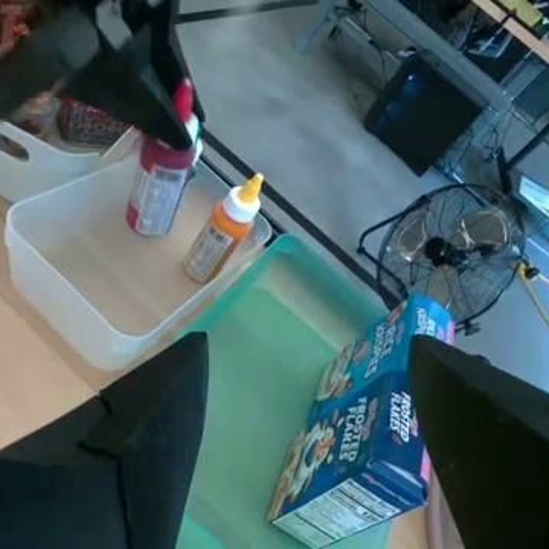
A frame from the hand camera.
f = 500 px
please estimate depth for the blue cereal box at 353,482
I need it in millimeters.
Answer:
Close to 281 mm.
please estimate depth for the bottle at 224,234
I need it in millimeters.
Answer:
Close to 408 mm.
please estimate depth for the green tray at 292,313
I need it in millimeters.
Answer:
Close to 482 mm.
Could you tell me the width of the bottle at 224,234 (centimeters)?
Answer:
I'd estimate 3.2 cm.
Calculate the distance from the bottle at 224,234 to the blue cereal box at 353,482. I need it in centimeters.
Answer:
Somewhere around 21.4 cm.
